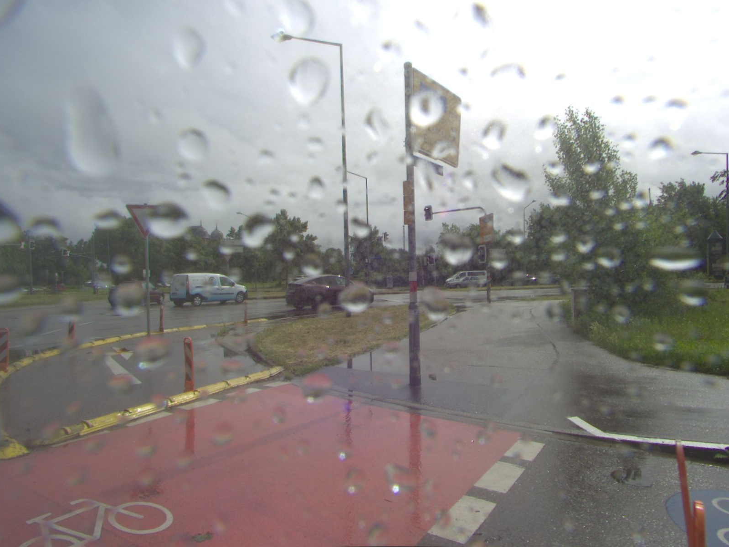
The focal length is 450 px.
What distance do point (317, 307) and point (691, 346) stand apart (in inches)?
640

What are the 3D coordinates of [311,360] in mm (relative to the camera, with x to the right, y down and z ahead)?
(-964, 1552, 8357)

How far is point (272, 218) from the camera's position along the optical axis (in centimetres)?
5966

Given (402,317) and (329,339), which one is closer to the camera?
(329,339)

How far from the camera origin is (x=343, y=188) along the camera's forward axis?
640 inches

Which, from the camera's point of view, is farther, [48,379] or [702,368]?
[48,379]

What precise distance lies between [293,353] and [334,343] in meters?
1.48

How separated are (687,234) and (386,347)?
10225mm

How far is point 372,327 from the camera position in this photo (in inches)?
541

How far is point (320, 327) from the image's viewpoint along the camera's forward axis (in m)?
13.2

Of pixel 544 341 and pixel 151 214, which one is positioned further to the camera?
pixel 151 214

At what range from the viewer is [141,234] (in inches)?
425

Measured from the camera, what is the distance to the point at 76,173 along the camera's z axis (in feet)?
32.5

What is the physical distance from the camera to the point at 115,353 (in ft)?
33.0

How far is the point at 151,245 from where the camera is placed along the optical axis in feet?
262

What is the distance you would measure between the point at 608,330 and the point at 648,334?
0.82 meters

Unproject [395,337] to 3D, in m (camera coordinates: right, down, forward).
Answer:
(0.79, 1.54, 11.17)

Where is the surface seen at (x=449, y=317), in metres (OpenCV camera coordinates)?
(3.26, 1.60, 16.90)

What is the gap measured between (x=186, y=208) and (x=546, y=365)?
28.1ft

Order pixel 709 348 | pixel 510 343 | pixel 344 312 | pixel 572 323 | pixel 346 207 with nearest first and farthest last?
pixel 709 348
pixel 510 343
pixel 572 323
pixel 346 207
pixel 344 312

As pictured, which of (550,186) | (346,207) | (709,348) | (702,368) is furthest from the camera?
(346,207)

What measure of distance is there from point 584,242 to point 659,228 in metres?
3.14

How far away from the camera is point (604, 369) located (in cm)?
666
